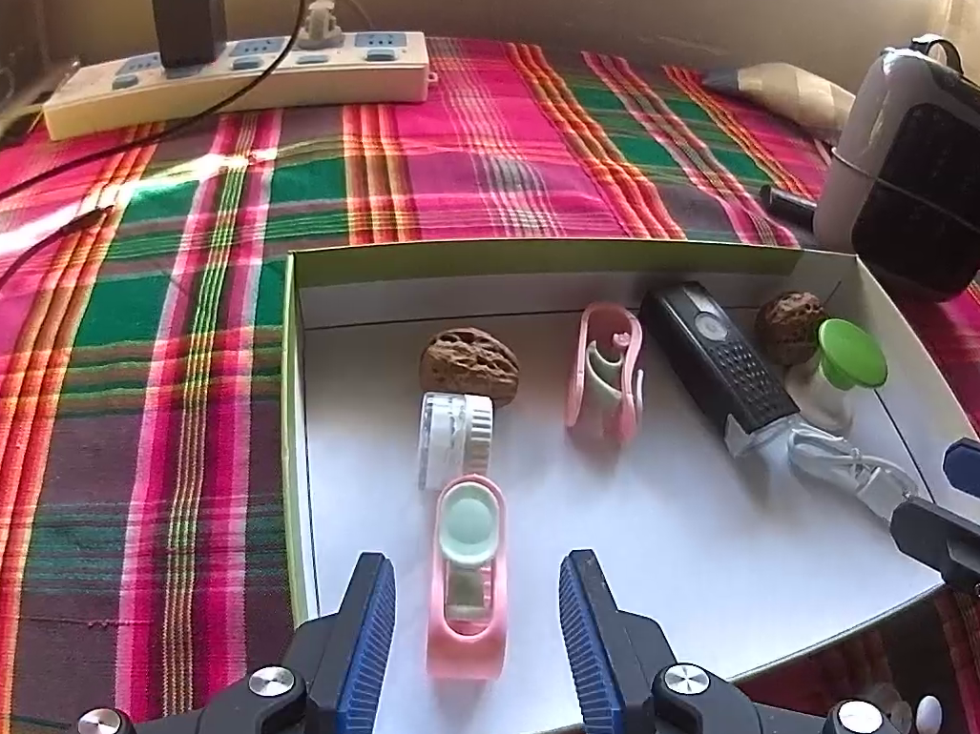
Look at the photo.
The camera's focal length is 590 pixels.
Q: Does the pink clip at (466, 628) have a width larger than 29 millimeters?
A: Nope.
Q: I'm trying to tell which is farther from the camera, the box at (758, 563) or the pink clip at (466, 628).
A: The box is further.
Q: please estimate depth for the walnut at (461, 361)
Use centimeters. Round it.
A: It's roughly 17 centimeters from the lens.
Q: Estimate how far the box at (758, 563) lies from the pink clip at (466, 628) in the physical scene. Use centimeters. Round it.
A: Straight line: 10 centimeters.
